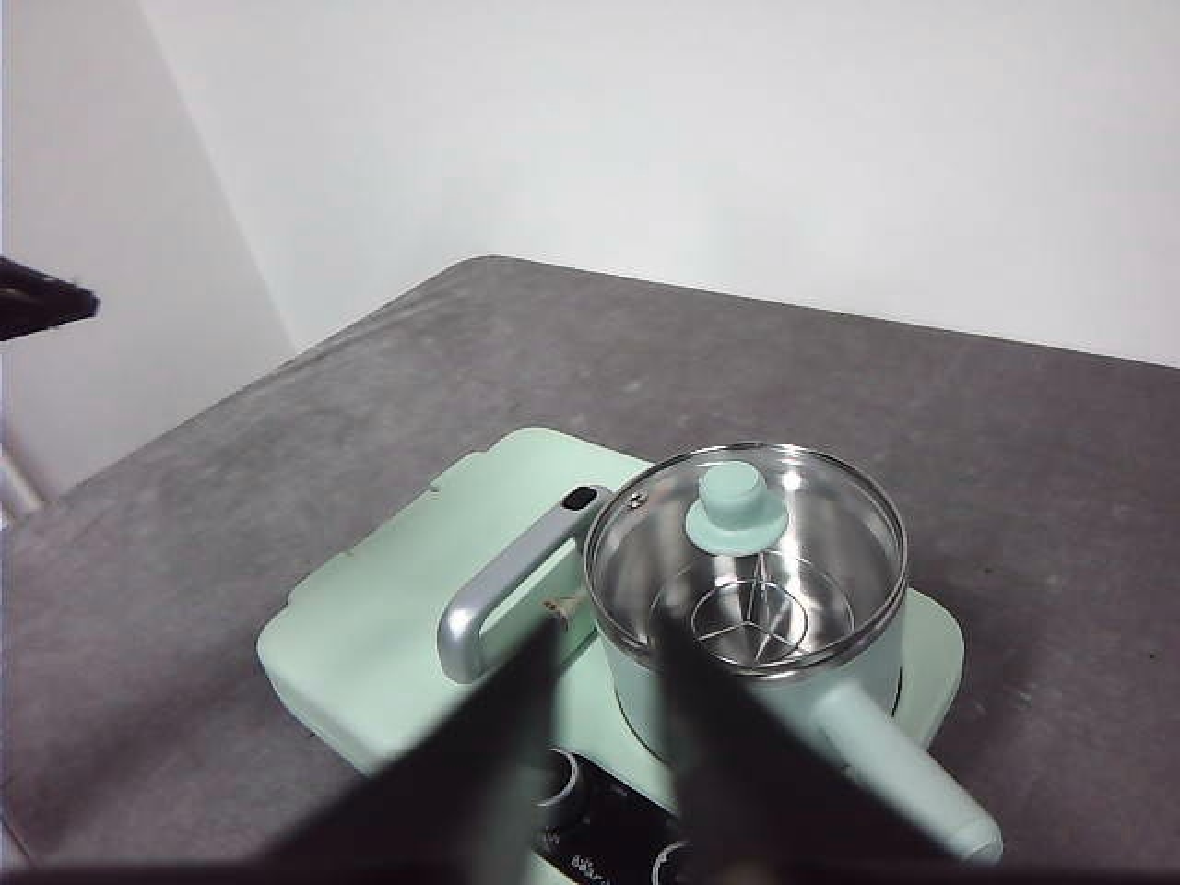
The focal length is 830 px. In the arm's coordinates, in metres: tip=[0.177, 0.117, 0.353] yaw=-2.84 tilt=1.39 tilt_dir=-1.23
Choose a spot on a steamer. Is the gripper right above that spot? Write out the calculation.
Steamer: at (812, 535)
Going straight down, the gripper lands: below the image
Offset right in the image ≈ 0.071 m
Offset up in the image ≈ 0.253 m
Image right, in the arm's axes = (cos(yaw), sin(yaw)) = (cos(-2.84), sin(-2.84)) = (-0.955, -0.297)
Image up, in the arm's axes = (-sin(yaw), cos(yaw)) = (0.297, -0.955)
Move = offset right * image right + offset up * image up = 0.071 * (-0.955, -0.297) + 0.253 * (0.297, -0.955) = (0.007, -0.263) m
New position = tip + move = (0.177, 0.117) + (0.007, -0.263) = (0.184, -0.146) m
Length of the move = sqrt(0.007^2 + (-0.263)^2) = 0.263 m
Lined up (within 0.02 m)? 0.263 >= 0.02, so no
